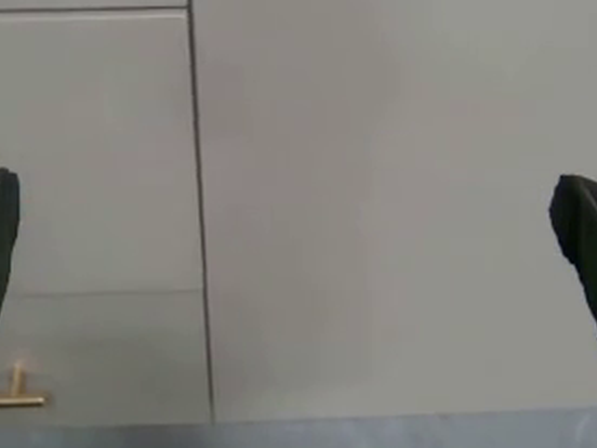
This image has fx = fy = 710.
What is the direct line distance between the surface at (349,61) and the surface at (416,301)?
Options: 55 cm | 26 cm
26 cm
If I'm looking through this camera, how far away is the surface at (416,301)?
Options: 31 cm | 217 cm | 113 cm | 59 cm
59 cm
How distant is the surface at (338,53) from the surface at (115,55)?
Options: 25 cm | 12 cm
12 cm
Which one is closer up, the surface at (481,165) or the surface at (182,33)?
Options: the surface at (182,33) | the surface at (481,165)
the surface at (182,33)
